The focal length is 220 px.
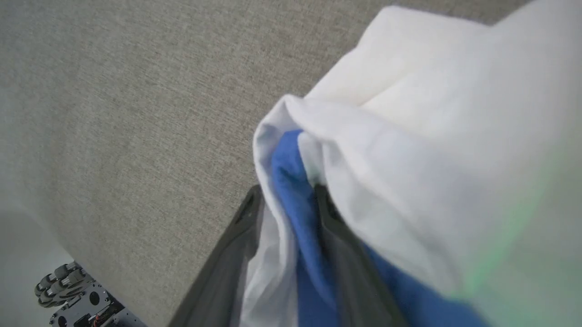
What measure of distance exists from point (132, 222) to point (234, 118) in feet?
0.284

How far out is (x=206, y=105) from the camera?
0.108 m

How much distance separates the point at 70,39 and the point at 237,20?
117 mm

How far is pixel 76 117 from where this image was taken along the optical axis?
0.436 feet

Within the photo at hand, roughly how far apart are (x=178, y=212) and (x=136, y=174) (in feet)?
0.110

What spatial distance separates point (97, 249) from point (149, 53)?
0.125m

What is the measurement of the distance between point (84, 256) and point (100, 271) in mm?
17

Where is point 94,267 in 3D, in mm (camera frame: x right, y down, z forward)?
(-130, 70, 144)

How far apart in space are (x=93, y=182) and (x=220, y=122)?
9.5 centimetres

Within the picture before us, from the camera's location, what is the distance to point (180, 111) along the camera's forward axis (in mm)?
112

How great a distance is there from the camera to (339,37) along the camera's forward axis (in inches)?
3.70

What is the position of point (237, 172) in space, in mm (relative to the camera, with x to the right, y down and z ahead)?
(-24, 5, 104)

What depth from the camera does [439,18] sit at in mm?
89

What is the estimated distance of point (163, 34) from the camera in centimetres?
11.5

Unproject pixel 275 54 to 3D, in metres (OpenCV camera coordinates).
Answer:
(-0.006, -0.049, 0.100)

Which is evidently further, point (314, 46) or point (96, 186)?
point (96, 186)

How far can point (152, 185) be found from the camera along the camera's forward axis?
0.388 feet

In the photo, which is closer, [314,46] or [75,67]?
[314,46]

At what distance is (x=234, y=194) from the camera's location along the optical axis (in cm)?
10.5

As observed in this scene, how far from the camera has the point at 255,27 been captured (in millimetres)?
102
